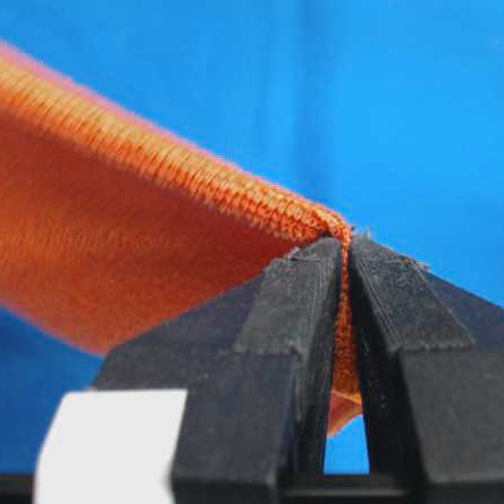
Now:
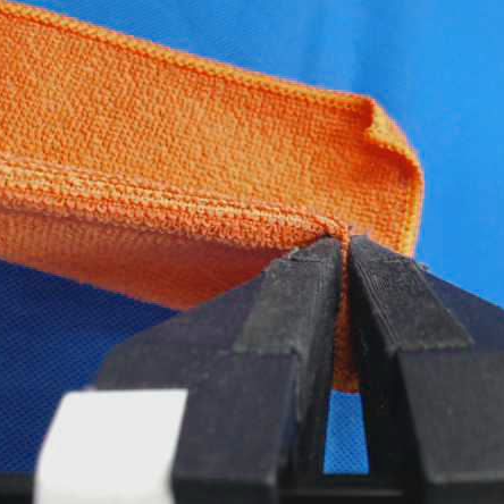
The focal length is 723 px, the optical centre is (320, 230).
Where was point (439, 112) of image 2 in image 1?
[363, 142]
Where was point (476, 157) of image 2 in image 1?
[393, 173]
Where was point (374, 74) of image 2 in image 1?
[311, 117]
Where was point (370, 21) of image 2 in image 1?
[306, 76]
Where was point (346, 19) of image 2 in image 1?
[288, 78]
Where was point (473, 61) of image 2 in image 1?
[389, 99]
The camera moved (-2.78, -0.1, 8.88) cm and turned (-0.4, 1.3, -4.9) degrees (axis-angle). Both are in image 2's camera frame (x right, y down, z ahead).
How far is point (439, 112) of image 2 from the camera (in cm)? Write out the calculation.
Match in image 1: (363, 142)
Lens distortion: small
Corrected for the turn = (363, 142) rotated by (0.4, -1.3, 4.9) degrees = (354, 140)
Parallax in x = 354 − 439 = -85 px
Pixels from centre = 354 − 320 = 34 px
Depth = (focal length × move right − pixels from centre × move ahead) ÷ parallax = (723 × (-2.78) − 34 × 8.88) ÷ (-85) = (-2009.94 − 301.92) ÷ (-85) = -2311.86 ÷ (-85) = 27.2 cm
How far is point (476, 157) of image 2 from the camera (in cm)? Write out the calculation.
Match in image 1: (393, 173)
Lens distortion: small
Corrected for the turn = (393, 173) rotated by (0.4, -1.3, 4.9) degrees = (381, 174)
Parallax in x = 381 − 476 = -95 px
Pixels from centre = 381 − 320 = 61 px
Depth = (focal length × move right − pixels from centre × move ahead) ÷ parallax = (723 × (-2.78) − 61 × 8.88) ÷ (-95) = (-2009.94 − 541.68) ÷ (-95) = -2551.62 ÷ (-95) = 26.9 cm
